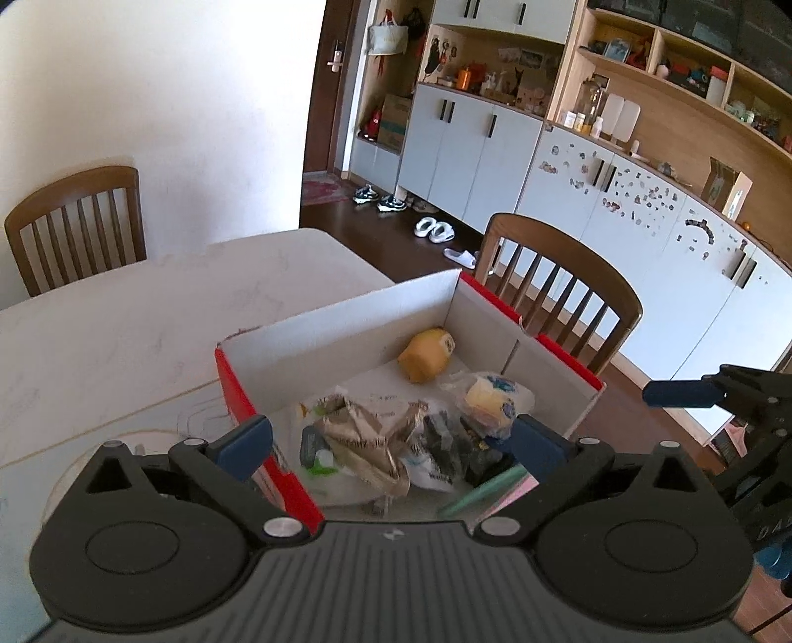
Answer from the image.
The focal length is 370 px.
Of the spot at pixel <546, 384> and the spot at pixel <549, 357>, the spot at pixel <546, 384> is lower.
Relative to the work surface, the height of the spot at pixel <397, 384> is 0 mm.
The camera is 313 mm above the work surface.
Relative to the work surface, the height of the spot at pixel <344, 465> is 57 mm.
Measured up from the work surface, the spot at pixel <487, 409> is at 56 mm.
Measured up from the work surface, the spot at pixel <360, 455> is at 68 mm.
